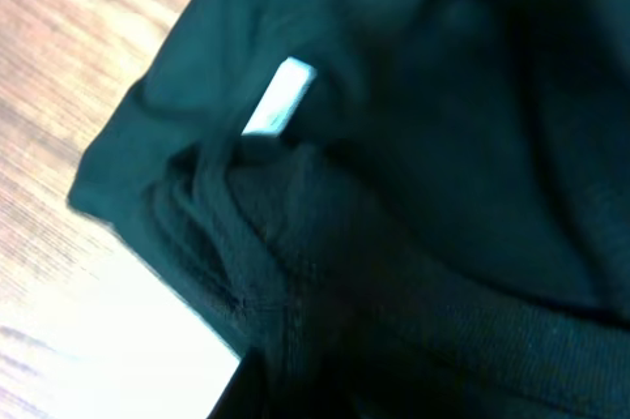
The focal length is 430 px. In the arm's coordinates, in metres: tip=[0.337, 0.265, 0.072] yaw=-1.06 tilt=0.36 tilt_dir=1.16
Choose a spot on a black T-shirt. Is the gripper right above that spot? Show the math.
Black T-shirt: at (437, 251)
Spot straight below the gripper: (327, 264)
Offset right in the picture: about 0.041 m
Offset up in the picture: about 0.009 m
Picture right, in the arm's axes = (cos(yaw), sin(yaw)) = (cos(-1.06), sin(-1.06)) = (0.489, -0.872)
Picture up, in the arm's axes = (-sin(yaw), cos(yaw)) = (0.872, 0.489)
Move = offset right * picture right + offset up * picture up = 0.041 * (0.489, -0.872) + 0.009 * (0.872, 0.489) = (0.028, -0.031) m
Goal = tip + move = (0.337, 0.265) + (0.028, -0.031) = (0.365, 0.234) m
Length of the move = sqrt(0.028^2 + (-0.031)^2) = 0.042 m
Lined up (within 0.02 m)? 0.042 >= 0.02, so no
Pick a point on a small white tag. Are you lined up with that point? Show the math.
Small white tag: at (294, 75)
Spot straight below the gripper: (327, 264)
Offset right in the picture: about -0.011 m
Offset up in the picture: about 0.071 m
Picture right, in the arm's axes = (cos(yaw), sin(yaw)) = (cos(-1.06), sin(-1.06)) = (0.489, -0.872)
Picture up, in the arm's axes = (-sin(yaw), cos(yaw)) = (0.872, 0.489)
Move = offset right * picture right + offset up * picture up = -0.011 * (0.489, -0.872) + 0.071 * (0.872, 0.489) = (0.057, 0.044) m
Goal = tip + move = (0.337, 0.265) + (0.057, 0.044) = (0.394, 0.309) m
Length of the move = sqrt(0.057^2 + 0.044^2) = 0.072 m
Lined up (within 0.02 m)? 0.072 >= 0.02, so no
